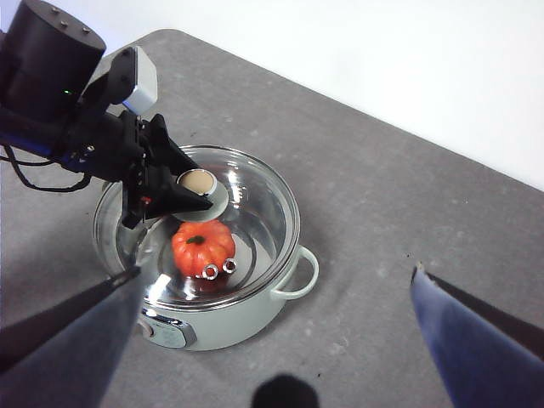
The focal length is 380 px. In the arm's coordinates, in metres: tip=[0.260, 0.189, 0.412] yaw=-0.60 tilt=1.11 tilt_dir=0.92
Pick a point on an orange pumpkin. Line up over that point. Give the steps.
Orange pumpkin: pixel (202, 245)
Spot straight below the gripper: below the image
Error right in the image ≈ -0.062 m
Error up in the image ≈ 0.210 m
Image right, in the arm's axes = (cos(yaw), sin(yaw)) = (cos(-0.60), sin(-0.60)) = (0.825, -0.565)
Image up, in the arm's axes = (-sin(yaw), cos(yaw)) = (0.565, 0.825)
Move = error right · image right + error up · image up = -0.062 · (0.825, -0.565) + 0.210 · (0.565, 0.825) = (0.067, 0.208) m
Goal = tip + move = (0.260, 0.189) + (0.067, 0.208) = (0.327, 0.397) m
Distance to move = √(0.067² + 0.208²) = 0.219 m
Lined up before the move (within 0.02 m)? 0.219 ≥ 0.02, so no
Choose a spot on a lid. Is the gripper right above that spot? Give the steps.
Lid: pixel (246, 200)
Spot straight below the gripper: below the image
Error right in the image ≈ -0.013 m
Error up in the image ≈ 0.302 m
Image right, in the arm's axes = (cos(yaw), sin(yaw)) = (cos(-0.60), sin(-0.60)) = (0.825, -0.565)
Image up, in the arm's axes = (-sin(yaw), cos(yaw)) = (0.565, 0.825)
Move = error right · image right + error up · image up = -0.013 · (0.825, -0.565) + 0.302 · (0.565, 0.825) = (0.160, 0.256) m
Goal = tip + move = (0.260, 0.189) + (0.160, 0.256) = (0.420, 0.445) m
Distance to move = √(0.160² + 0.256²) = 0.302 m
Lined up (within 0.02 m)? 0.302 ≥ 0.02, so no
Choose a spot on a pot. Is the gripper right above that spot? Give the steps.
Pot: pixel (246, 314)
Spot straight below the gripper: below the image
Error right in the image ≈ -0.002 m
Error up in the image ≈ 0.125 m
Image right, in the arm's axes = (cos(yaw), sin(yaw)) = (cos(-0.60), sin(-0.60)) = (0.825, -0.565)
Image up, in the arm's axes = (-sin(yaw), cos(yaw)) = (0.565, 0.825)
Move = error right · image right + error up · image up = -0.002 · (0.825, -0.565) + 0.125 · (0.565, 0.825) = (0.069, 0.104) m
Goal = tip + move = (0.260, 0.189) + (0.069, 0.104) = (0.329, 0.293) m
Distance to move = √(0.069² + 0.104²) = 0.125 m
Lined up (within 0.02 m)? 0.125 ≥ 0.02, so no
